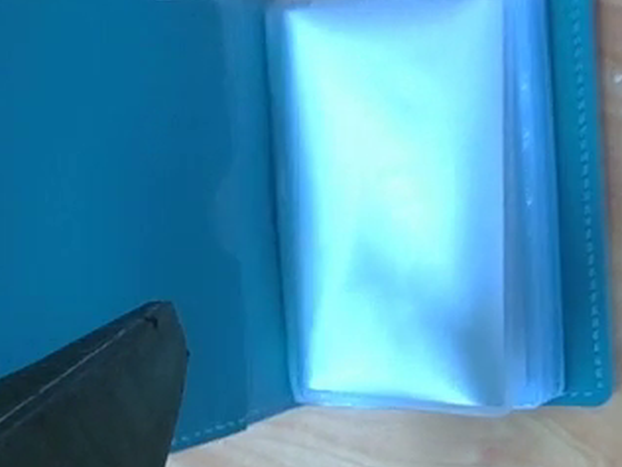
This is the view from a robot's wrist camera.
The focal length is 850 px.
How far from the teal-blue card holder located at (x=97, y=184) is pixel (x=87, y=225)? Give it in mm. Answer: A straight line from pixel (x=87, y=225) to the teal-blue card holder located at (x=97, y=184) would be 9 mm long.
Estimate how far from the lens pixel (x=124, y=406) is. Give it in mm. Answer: Judging by eye, pixel (x=124, y=406) is 128 mm from the camera.
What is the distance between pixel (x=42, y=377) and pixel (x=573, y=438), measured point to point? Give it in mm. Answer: The distance from pixel (x=42, y=377) to pixel (x=573, y=438) is 133 mm.
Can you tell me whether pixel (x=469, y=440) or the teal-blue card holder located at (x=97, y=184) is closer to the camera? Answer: For pixel (x=469, y=440) versus the teal-blue card holder located at (x=97, y=184), closer to the camera is the teal-blue card holder located at (x=97, y=184).
